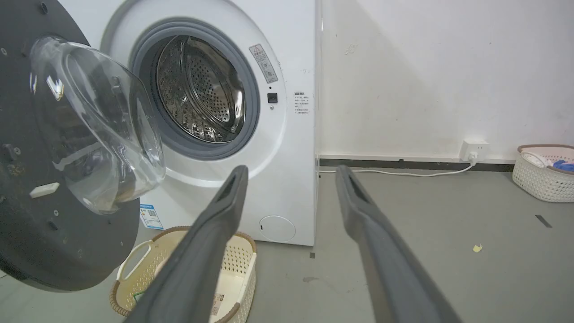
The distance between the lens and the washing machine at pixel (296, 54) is 42.9 centimetres.
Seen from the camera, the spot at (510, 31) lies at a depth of 75.5 centimetres.
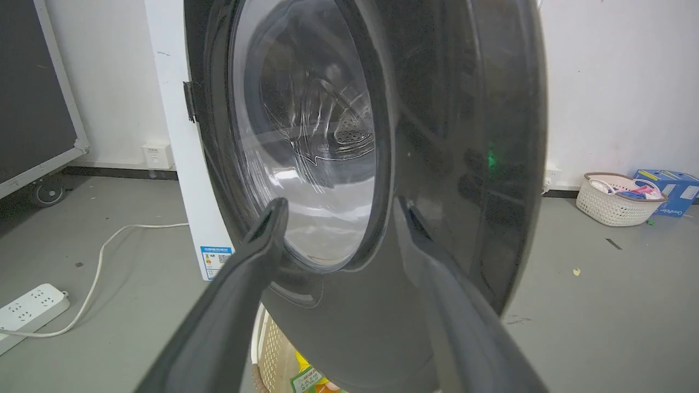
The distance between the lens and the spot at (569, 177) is 122.3 centimetres.
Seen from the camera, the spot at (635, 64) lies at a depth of 97.1 centimetres.
